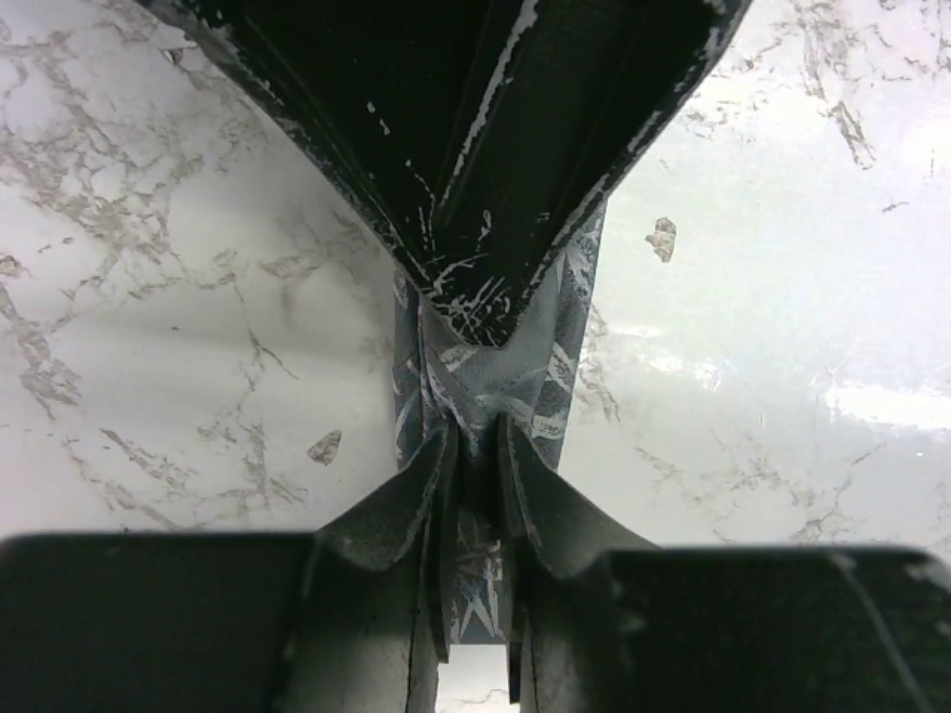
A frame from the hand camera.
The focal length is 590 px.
| fingers to the marble near column 196, row 300 forward along the gripper's pointing direction | 0.023 meters |
| the marble near column 196, row 300 lateral position vs fingertips | Left: 0.070 meters |
